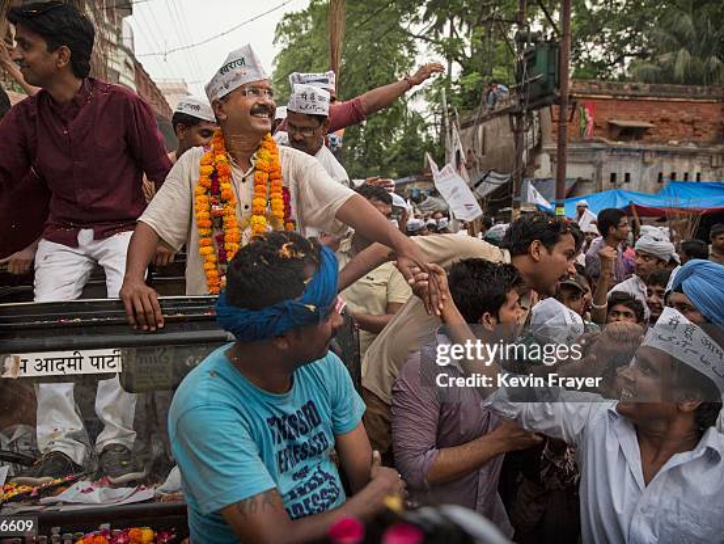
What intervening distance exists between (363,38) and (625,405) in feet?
84.4

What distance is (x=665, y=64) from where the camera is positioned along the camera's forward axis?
3101cm

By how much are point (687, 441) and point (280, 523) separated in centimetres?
128

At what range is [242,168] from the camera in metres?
3.34

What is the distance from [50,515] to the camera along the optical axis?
243 centimetres

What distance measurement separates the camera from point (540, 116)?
23.7 metres

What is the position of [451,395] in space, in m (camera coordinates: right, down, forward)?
(0.33, 0.45, 2.76)

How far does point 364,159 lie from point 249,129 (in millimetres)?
33401

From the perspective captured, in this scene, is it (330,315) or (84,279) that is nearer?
(330,315)

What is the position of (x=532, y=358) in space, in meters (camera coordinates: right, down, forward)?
(0.62, 0.32, 2.76)

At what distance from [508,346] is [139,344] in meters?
1.35

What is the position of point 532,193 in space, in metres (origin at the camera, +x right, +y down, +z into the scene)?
(3.11, -1.44, 13.79)

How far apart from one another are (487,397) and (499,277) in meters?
0.49

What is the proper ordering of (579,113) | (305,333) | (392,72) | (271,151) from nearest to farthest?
(305,333) → (271,151) → (579,113) → (392,72)

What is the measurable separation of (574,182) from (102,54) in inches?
700

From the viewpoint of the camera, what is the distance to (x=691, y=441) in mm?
2308

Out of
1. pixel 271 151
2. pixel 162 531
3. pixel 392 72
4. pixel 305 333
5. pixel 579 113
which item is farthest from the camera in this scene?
pixel 392 72

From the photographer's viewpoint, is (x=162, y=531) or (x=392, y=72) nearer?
(x=162, y=531)

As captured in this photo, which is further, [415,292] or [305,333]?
[415,292]

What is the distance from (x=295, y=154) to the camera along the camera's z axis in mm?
3354

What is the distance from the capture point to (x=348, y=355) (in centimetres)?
280

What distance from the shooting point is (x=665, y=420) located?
2.31 metres

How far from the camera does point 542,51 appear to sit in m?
18.2
